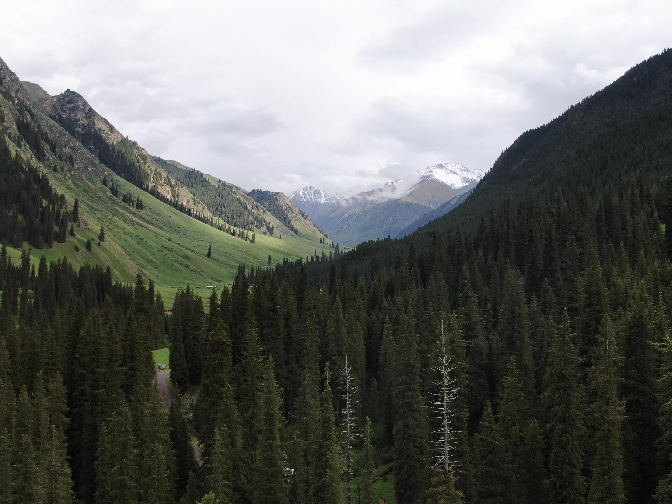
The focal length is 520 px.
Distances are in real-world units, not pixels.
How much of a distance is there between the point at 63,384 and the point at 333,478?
40122 millimetres

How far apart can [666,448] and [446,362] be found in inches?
596

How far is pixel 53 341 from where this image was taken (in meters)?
66.2

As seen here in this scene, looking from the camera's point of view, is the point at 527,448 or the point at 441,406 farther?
the point at 441,406

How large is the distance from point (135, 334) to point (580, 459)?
2037 inches

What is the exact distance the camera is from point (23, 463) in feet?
162

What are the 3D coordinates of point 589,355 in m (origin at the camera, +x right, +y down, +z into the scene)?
(24.43, 10.08, 51.07)

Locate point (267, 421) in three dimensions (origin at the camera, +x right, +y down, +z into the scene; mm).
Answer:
(-6509, 15973, 48483)

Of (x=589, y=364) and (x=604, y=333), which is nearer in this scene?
(x=604, y=333)

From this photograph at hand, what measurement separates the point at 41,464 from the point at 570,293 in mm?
62794

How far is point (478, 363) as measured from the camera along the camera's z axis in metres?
63.3

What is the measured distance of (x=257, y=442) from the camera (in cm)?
5184

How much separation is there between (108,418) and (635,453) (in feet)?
162

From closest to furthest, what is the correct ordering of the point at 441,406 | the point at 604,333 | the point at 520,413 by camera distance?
the point at 604,333, the point at 520,413, the point at 441,406

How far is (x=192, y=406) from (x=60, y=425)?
19.5 meters

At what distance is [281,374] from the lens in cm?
7526

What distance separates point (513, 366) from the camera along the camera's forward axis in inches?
1849

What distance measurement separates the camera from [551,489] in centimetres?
3958

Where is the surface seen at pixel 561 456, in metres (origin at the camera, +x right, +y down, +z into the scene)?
(16.37, 14.90, 38.34)

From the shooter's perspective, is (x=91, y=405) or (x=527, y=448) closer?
(x=527, y=448)

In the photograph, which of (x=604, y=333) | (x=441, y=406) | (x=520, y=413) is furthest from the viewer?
(x=441, y=406)

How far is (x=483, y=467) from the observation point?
139 ft

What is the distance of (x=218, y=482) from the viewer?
4330 cm
